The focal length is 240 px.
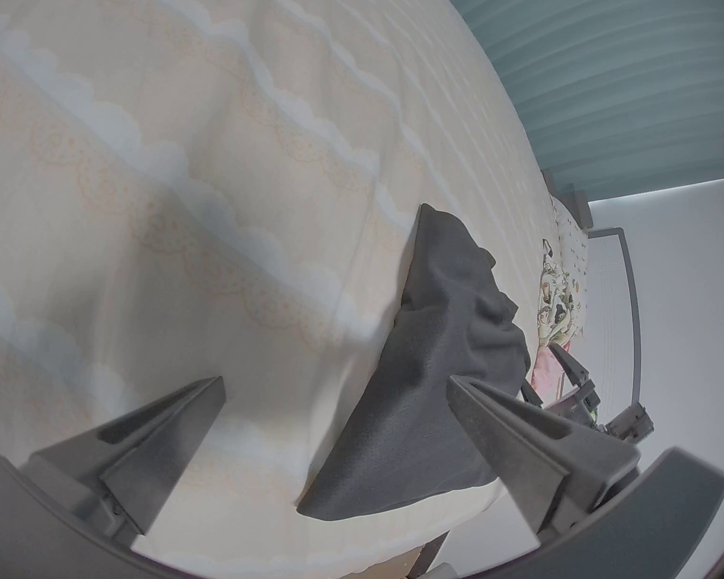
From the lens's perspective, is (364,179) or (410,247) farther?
(410,247)

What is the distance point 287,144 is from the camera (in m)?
0.103

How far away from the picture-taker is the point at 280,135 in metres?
0.100

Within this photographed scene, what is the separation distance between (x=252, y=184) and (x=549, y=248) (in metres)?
0.958

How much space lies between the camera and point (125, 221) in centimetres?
5.9

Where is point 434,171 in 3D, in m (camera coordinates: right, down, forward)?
(0.068, -0.105, 0.204)

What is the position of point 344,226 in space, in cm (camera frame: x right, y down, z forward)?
(-0.9, -3.3, 12.7)

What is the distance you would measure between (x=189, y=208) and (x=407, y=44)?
1.002 feet

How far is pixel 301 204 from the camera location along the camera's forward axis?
0.359ft

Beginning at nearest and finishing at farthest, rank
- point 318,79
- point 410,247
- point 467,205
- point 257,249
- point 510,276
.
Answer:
point 257,249
point 318,79
point 410,247
point 467,205
point 510,276

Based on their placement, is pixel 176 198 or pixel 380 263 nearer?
pixel 176 198

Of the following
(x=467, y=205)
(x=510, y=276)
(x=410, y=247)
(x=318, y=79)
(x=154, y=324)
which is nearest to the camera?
(x=154, y=324)

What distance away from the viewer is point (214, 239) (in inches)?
3.24

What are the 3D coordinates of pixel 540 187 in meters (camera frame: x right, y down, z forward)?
(0.800, -0.424, 0.900)

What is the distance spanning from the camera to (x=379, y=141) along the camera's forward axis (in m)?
0.150

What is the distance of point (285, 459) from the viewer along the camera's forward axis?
101 millimetres

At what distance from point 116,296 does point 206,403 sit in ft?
0.158

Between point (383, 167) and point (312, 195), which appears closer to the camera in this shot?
point (312, 195)

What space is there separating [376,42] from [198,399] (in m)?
0.287

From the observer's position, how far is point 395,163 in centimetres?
16.2

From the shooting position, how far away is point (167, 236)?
0.229 feet

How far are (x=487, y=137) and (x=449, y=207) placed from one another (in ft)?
0.892

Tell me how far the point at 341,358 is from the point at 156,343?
3.31 inches
